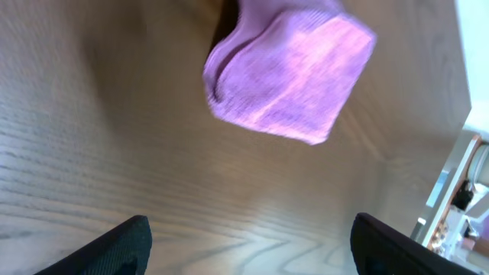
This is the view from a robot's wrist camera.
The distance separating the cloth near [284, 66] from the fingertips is 0.15 meters.
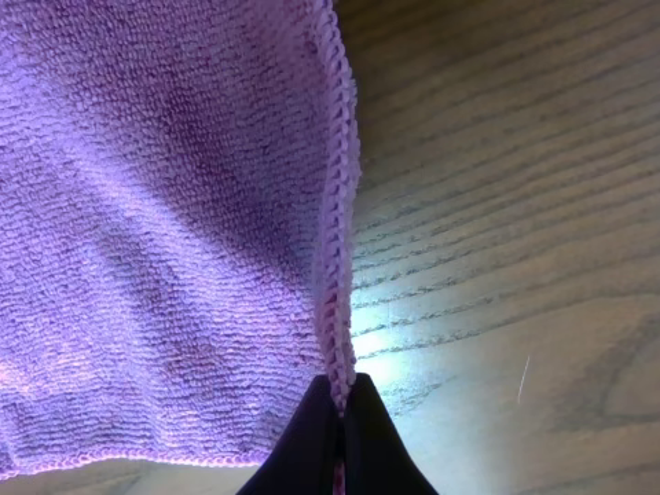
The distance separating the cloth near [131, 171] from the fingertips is 0.08 meters.
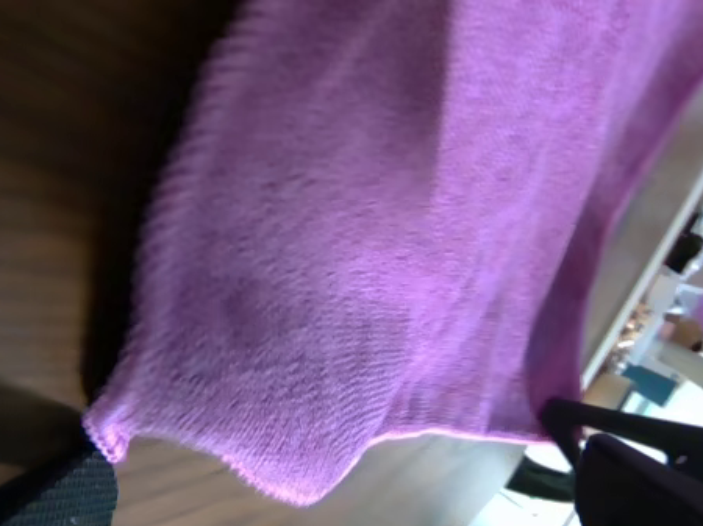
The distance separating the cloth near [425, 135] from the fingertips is 0.08 meters.
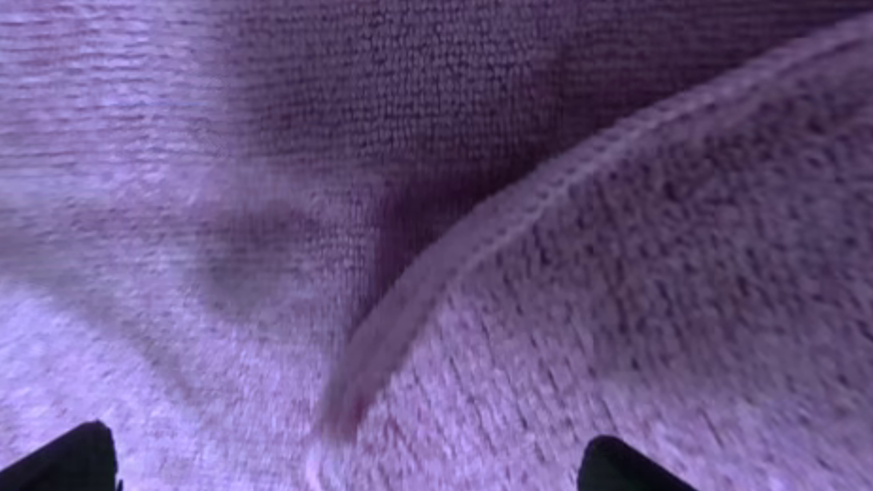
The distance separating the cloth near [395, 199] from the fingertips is 0.05 meters.
